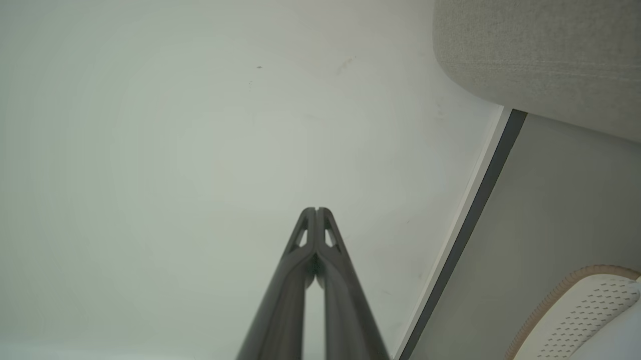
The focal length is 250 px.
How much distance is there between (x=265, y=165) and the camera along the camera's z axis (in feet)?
1.834

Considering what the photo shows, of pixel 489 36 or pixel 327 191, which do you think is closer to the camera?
pixel 489 36

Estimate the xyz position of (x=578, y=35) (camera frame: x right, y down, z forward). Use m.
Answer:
(0.172, -0.108, 0.146)

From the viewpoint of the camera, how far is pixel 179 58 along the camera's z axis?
455 millimetres

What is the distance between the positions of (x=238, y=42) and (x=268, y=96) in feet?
0.350

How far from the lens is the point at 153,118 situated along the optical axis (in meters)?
0.504

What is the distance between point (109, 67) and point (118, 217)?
1.163ft

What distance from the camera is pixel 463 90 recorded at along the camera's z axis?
0.498m

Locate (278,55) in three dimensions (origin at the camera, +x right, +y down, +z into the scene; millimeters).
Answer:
(-75, -275, 459)

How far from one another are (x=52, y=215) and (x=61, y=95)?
32.3 cm

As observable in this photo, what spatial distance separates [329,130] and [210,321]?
0.728 m

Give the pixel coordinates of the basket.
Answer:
(586, 310)

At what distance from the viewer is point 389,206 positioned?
0.620m

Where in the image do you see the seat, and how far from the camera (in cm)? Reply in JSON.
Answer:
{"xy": [540, 55], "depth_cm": 17.8}

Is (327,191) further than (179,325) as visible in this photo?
No

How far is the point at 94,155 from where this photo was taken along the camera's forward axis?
532 millimetres

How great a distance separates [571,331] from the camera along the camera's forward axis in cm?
32.7

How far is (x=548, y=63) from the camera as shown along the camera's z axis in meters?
0.176
